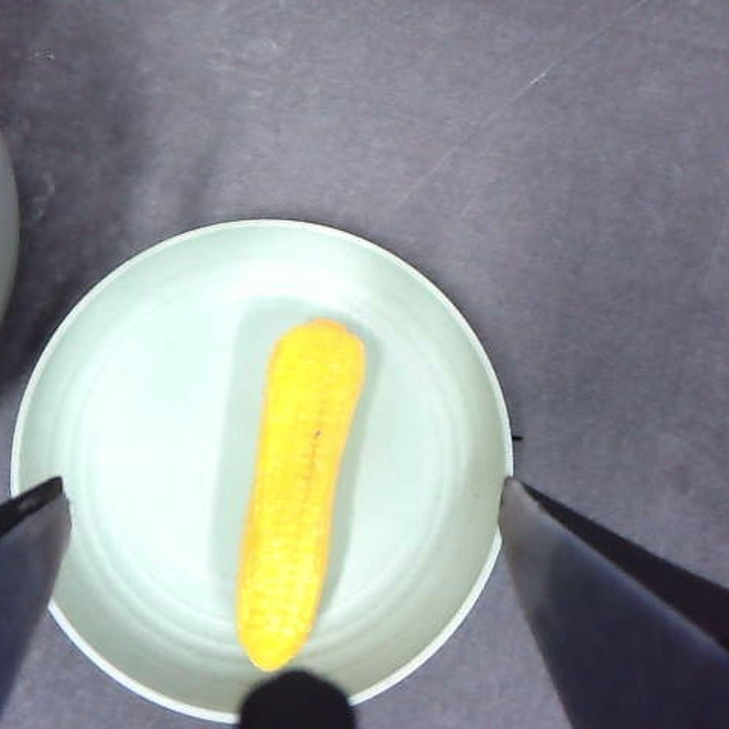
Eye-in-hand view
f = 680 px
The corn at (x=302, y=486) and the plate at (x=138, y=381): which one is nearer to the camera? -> corn
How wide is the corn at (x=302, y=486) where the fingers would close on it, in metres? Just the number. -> 0.032
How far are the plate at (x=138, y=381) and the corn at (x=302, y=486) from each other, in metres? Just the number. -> 0.094
